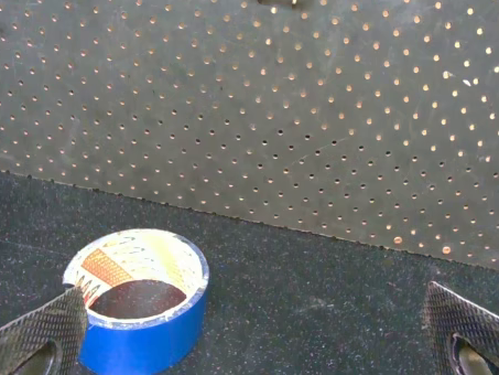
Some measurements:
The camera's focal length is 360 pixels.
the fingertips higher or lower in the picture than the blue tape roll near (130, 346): Higher
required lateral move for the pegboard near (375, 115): Right
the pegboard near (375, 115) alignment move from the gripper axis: Right by 10cm, then down by 3cm
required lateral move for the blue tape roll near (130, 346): Left
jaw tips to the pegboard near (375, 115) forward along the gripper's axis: 24cm
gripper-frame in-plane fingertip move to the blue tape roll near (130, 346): Left by 7cm, then down by 11cm
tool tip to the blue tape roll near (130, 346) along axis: 7cm
